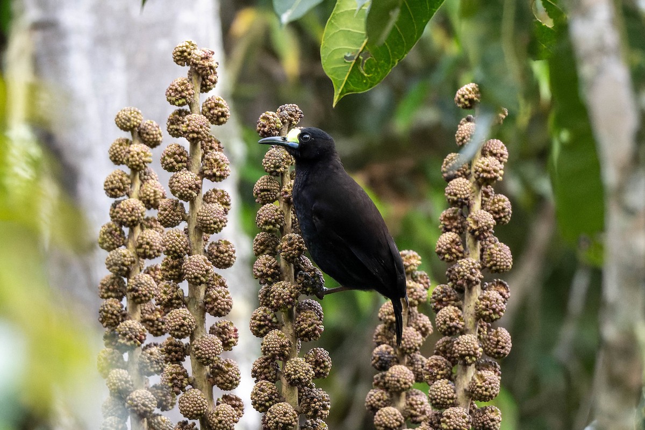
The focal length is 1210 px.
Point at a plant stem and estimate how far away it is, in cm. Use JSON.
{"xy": [291, 279], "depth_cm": 94.4}
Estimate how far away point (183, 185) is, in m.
0.910
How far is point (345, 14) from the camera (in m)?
0.943
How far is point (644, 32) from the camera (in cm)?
78.4
